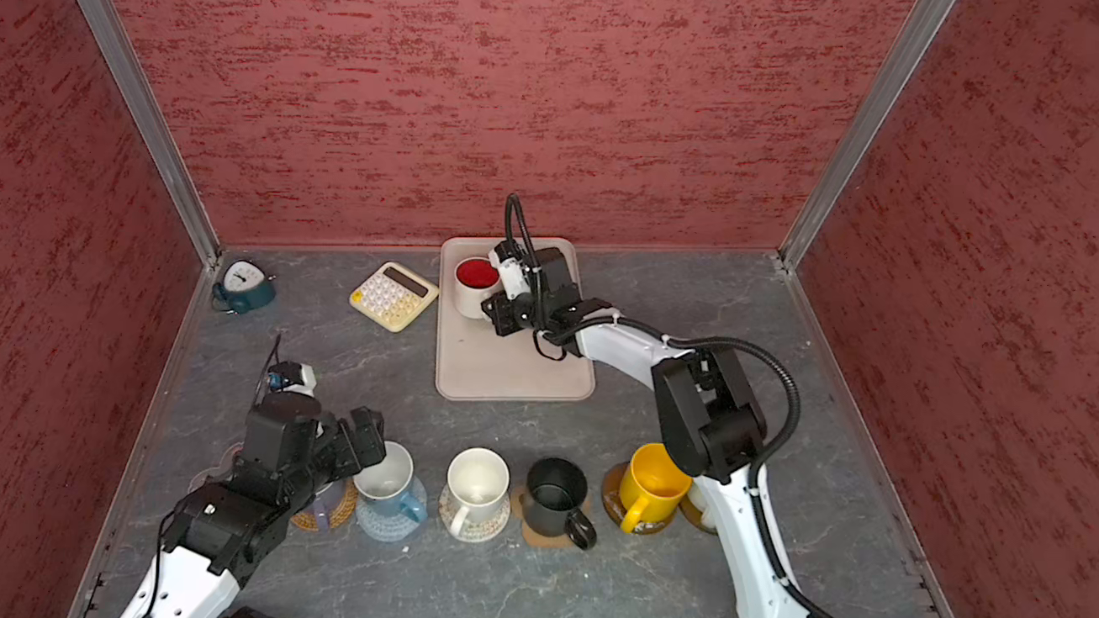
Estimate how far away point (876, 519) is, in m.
0.908
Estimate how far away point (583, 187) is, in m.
1.144
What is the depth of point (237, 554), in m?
0.512
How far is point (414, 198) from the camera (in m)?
1.172
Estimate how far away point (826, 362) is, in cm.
112.4
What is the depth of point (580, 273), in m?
1.187
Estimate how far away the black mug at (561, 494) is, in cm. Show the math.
Real span ~ 10.6 cm
Edge pixels: (561, 457), (561, 532)
Span in the image = 532 - 457 = 75 px
Focal length ~ 610 px
Distance = focal length * real span / span in the image = 610 * 10.6 / 75 = 86.2 cm
